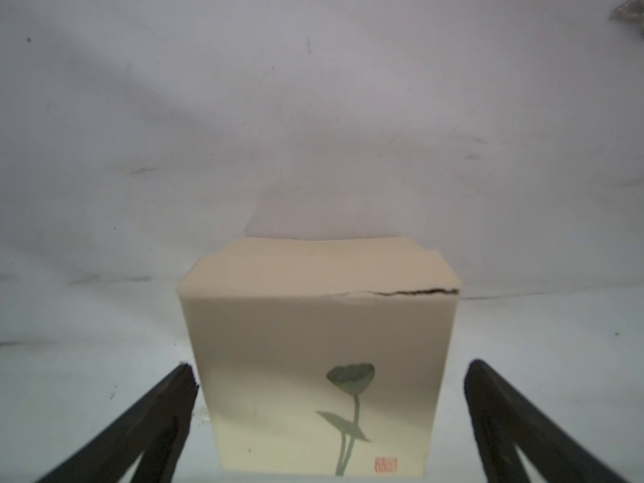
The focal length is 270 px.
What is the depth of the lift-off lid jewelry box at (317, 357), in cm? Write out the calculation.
Actual span ≈ 8.2 cm
Edges: (194, 357), (446, 357)
Span in the image = 446 - 194 = 252 px
Depth = focal length · actual span / span in the image = 270 · 8.2 / 252 = 8.8 cm
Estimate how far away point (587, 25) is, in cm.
12.1
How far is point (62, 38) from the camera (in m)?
0.122
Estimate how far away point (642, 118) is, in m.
0.126
